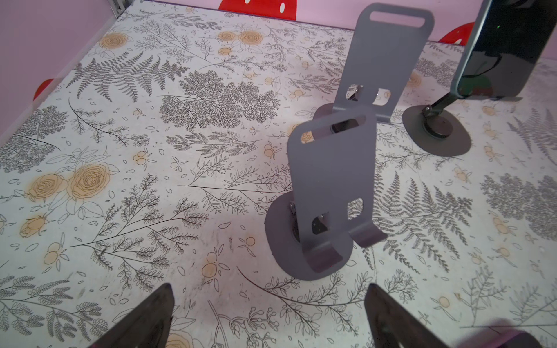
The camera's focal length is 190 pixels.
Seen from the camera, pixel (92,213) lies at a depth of 8 inches.
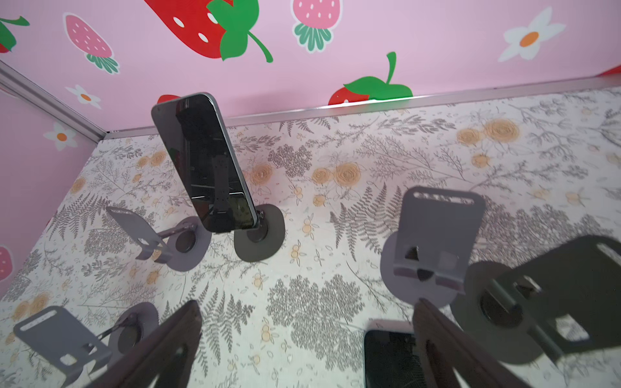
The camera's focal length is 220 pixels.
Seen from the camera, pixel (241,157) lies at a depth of 16 inches.
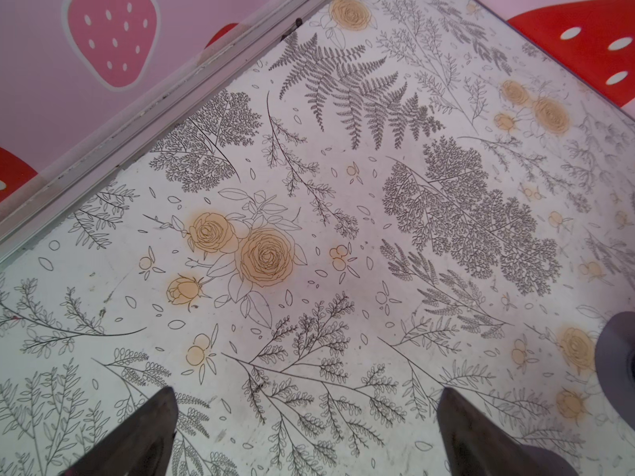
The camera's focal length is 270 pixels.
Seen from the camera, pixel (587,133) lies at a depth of 11 inches.
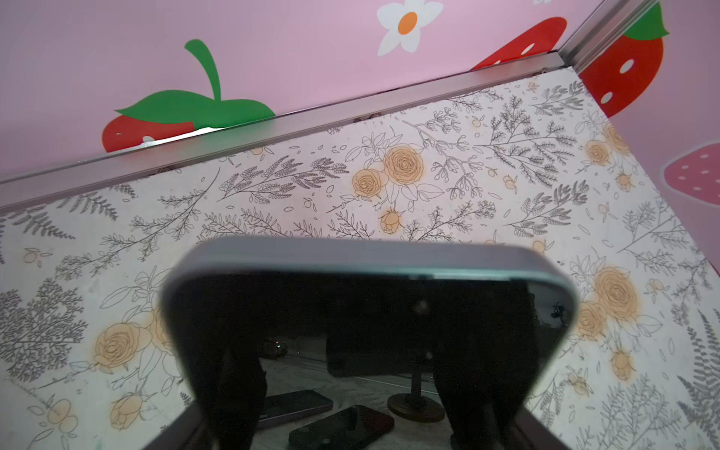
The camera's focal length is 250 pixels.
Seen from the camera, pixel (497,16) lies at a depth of 10 inches.
